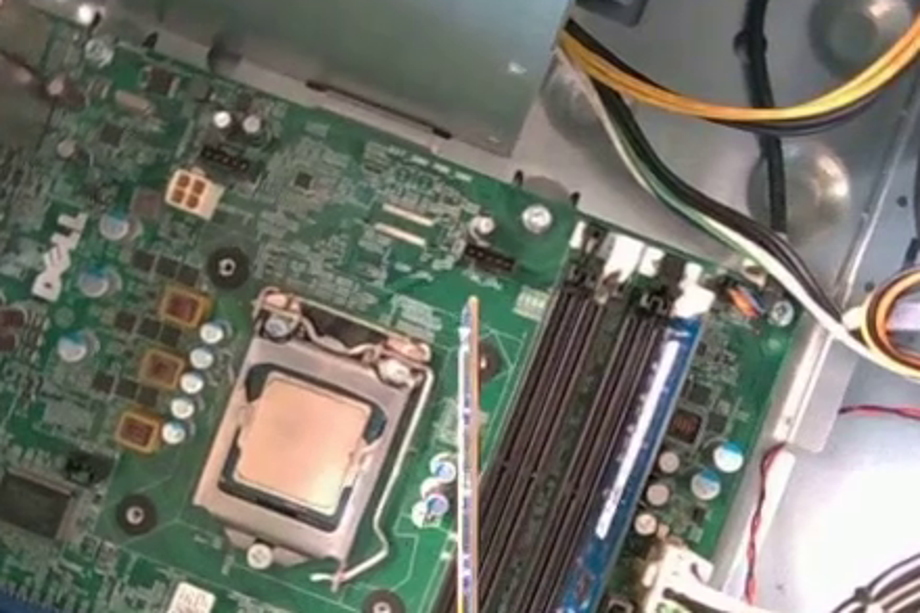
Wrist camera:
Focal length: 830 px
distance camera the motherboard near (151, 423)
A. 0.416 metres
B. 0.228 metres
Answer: B.
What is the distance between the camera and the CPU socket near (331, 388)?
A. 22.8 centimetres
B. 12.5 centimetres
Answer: A.
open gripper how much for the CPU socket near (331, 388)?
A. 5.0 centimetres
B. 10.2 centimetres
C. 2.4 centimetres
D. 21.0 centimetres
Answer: A.
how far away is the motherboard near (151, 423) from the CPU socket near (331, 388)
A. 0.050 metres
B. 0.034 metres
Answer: A.
